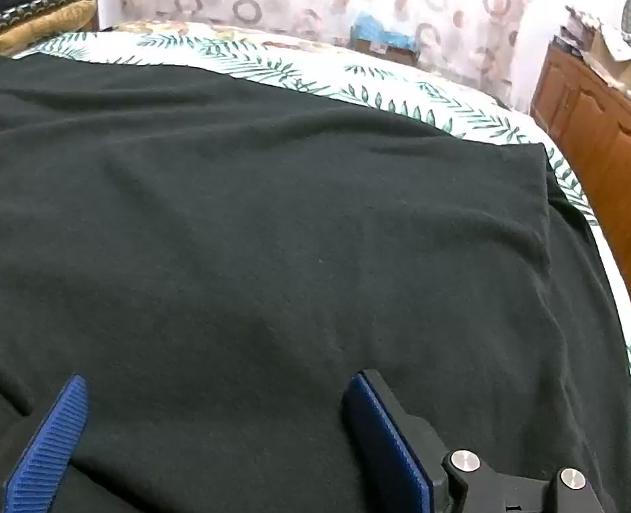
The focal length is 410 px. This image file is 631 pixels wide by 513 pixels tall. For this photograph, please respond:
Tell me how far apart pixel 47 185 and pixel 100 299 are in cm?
8.4

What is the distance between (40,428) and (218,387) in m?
0.05

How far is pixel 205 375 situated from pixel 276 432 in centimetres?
2.7

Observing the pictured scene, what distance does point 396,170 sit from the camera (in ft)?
0.71

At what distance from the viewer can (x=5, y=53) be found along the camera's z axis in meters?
0.31

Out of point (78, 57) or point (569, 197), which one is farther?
point (78, 57)

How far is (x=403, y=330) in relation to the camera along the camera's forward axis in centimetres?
13.7

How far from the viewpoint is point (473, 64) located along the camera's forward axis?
73.16 inches

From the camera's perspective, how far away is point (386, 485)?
86 millimetres

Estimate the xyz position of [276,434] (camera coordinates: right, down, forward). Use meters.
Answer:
(-0.009, 0.048, 0.106)

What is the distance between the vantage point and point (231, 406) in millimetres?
110

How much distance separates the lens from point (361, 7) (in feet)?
5.89

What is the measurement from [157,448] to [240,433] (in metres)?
0.02

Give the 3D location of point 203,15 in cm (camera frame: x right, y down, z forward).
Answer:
(-52.7, -130.0, 189.0)

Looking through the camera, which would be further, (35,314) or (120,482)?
(35,314)

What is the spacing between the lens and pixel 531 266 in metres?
0.17

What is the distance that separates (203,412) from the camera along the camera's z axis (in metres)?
0.11

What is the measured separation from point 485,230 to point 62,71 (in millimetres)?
320

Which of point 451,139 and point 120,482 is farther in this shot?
point 451,139

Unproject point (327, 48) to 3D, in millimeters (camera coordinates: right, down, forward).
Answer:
(74, -731, 1346)

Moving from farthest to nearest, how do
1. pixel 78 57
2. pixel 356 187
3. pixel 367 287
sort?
1. pixel 78 57
2. pixel 356 187
3. pixel 367 287

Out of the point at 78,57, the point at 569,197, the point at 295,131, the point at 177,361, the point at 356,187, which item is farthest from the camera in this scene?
the point at 78,57

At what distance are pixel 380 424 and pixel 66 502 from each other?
82 millimetres
